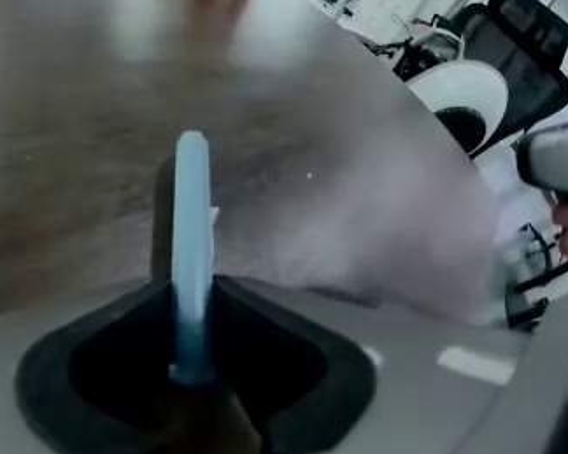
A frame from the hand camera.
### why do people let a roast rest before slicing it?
resting helps the meat hold on to its juices when you cut it.

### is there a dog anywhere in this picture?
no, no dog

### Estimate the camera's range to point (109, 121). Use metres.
about 0.116 m

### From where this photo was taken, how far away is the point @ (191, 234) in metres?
about 0.104 m

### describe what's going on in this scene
a gripper with dark fingers is over a brown tabletop, with a long light blue object standing out between the fingers. off to the right, past the table's edge, there's a cluttered area with some black and white items.

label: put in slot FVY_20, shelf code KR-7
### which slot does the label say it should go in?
it should go in slot FVY_20.

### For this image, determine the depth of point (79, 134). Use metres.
about 0.104 m

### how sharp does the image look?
pretty blurry and hazy

